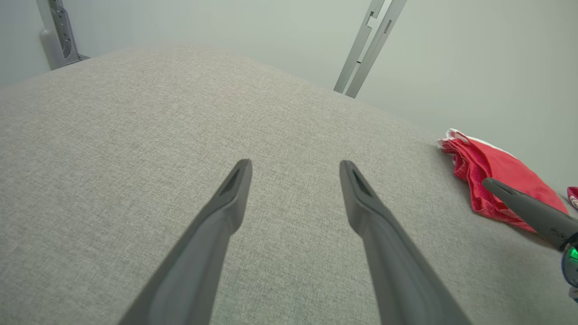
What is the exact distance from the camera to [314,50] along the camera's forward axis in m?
0.681

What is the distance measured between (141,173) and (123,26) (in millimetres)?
869

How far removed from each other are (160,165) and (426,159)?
34.5 centimetres

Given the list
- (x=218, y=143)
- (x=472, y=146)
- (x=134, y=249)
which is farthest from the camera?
(x=472, y=146)

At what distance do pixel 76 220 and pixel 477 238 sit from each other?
37.2 cm

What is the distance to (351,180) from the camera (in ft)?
0.292

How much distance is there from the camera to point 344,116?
355 mm

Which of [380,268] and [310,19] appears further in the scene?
[310,19]

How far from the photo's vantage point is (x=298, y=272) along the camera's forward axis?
0.544 feet

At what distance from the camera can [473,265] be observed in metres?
0.206

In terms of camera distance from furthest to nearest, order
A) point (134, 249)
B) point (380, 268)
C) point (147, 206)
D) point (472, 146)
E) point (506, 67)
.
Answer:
1. point (506, 67)
2. point (472, 146)
3. point (147, 206)
4. point (134, 249)
5. point (380, 268)

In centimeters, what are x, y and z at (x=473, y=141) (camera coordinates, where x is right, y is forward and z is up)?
(25.8, 29.9, 1.8)

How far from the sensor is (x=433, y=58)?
619mm

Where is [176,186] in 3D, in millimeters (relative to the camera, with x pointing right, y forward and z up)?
(-97, 188, -27)

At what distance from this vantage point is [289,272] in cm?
16.4

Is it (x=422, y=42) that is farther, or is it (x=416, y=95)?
(x=416, y=95)

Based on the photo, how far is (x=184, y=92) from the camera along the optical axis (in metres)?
0.287

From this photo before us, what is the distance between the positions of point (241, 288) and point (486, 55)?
808 millimetres

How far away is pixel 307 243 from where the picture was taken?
0.182 metres

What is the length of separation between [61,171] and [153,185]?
0.245 ft

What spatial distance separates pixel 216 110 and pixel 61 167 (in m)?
0.155

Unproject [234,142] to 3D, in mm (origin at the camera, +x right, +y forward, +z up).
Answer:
(-60, 240, 14)

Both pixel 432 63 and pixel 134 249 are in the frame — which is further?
pixel 432 63
